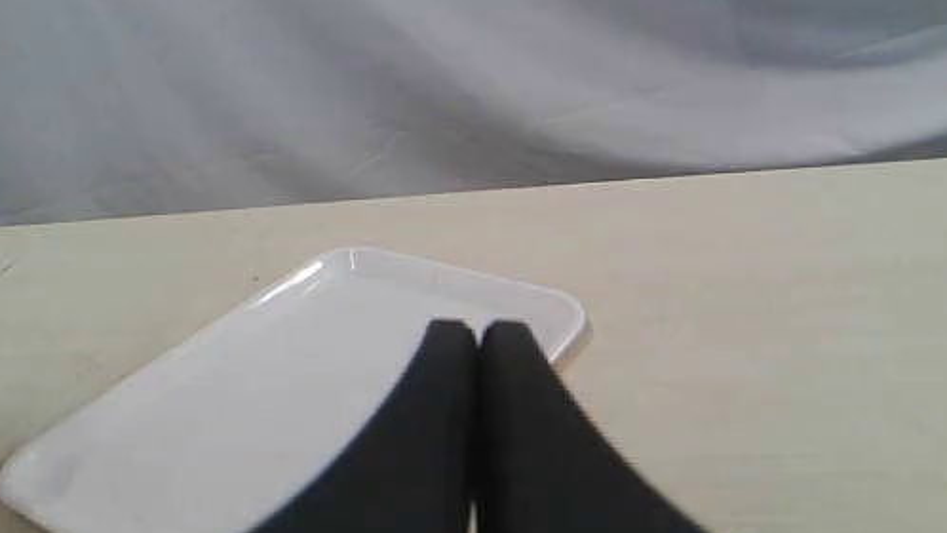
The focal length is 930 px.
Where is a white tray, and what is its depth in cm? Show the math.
Location: (204, 440)
Opposite edges: (47, 530), (490, 276)
Size in pixels = √((490 − 47)² + (530 − 276)²) = 511 px
Real size ≈ 26.5 cm
Depth = focal length × real size ÷ size in pixels = 930 × 26.5 ÷ 511 = 48.2 cm
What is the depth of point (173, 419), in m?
0.483
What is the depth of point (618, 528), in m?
0.071
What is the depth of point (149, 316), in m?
0.585
